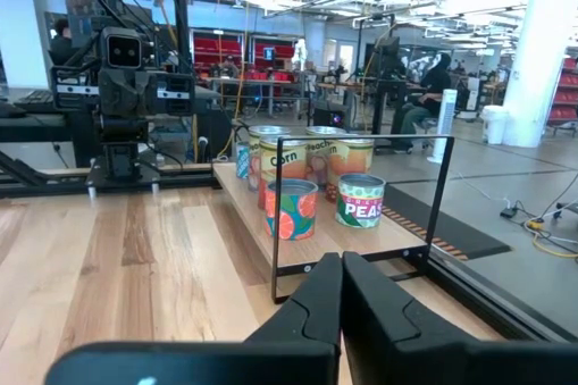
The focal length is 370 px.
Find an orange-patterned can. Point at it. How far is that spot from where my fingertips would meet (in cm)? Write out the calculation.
Where the fingertips would meet: pixel (338, 269), depth: about 10.9 cm
Orange-patterned can: pixel (351, 151), depth: about 56.9 cm
Forward = object depth - fingertip depth = 56.9 - 10.9 = 46.0 cm
Right of the fingertips: about 6.4 cm
Down from the fingertips: about -10.3 cm
Distance = sqrt(forward^2 + right^2 + down^2) = sqrt(46.0^2 + 6.4^2 + (-10.3)^2) = 47.6 cm
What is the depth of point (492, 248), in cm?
255.3
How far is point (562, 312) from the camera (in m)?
1.868
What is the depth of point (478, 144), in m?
5.298
